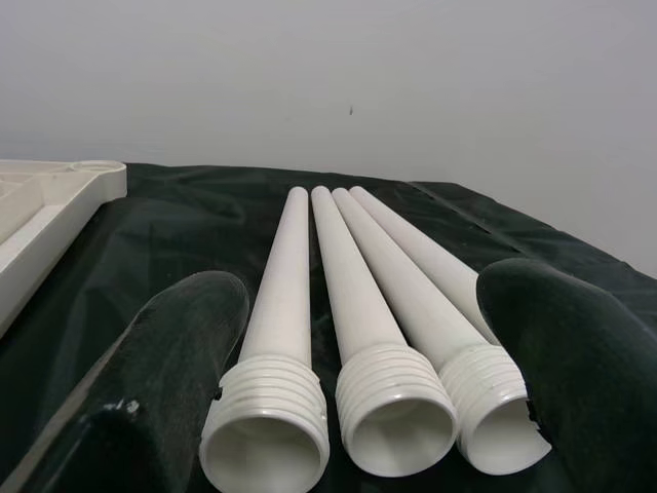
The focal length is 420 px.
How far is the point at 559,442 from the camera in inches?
2.81

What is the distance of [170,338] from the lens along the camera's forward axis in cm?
6.5

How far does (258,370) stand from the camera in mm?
161

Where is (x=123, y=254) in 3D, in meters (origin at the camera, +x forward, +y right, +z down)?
(0.305, -0.150, 0.011)

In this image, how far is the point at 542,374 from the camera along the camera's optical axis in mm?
75

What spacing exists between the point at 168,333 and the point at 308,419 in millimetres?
101

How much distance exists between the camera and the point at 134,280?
0.275 m

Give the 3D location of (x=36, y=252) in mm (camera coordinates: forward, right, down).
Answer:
(287, -201, 9)

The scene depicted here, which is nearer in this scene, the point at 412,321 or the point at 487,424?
the point at 487,424

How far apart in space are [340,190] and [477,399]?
15.27 inches

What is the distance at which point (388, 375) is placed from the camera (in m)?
0.168

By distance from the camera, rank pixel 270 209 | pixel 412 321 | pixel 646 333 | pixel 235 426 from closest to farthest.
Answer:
pixel 646 333 → pixel 235 426 → pixel 412 321 → pixel 270 209

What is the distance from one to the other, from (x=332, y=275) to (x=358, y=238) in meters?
0.091

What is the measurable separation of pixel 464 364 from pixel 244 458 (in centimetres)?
9.9

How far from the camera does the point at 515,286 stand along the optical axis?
0.086 m

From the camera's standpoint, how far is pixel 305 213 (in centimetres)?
43.0

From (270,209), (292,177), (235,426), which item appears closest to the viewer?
(235,426)

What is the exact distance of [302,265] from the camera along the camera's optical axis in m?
0.292

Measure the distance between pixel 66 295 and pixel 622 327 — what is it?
0.900 feet

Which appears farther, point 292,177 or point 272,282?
point 292,177

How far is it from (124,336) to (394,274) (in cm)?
23.9

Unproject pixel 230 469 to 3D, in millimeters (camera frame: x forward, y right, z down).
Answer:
(154, -36, 86)
